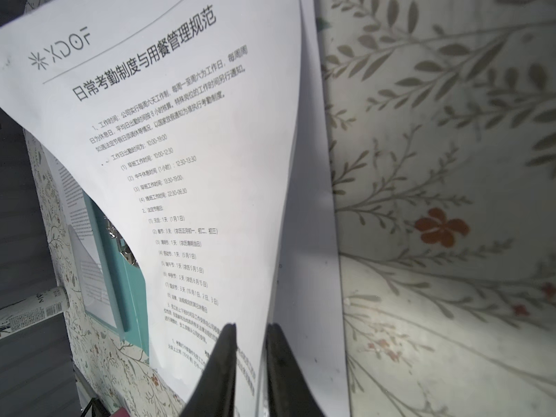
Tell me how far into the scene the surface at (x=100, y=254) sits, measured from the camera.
~29.4 cm.
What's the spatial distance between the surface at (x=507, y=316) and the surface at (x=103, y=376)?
~59.7 cm.
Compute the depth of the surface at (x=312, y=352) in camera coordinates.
~13.8 cm.
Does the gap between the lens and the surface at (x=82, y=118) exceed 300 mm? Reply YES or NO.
NO.
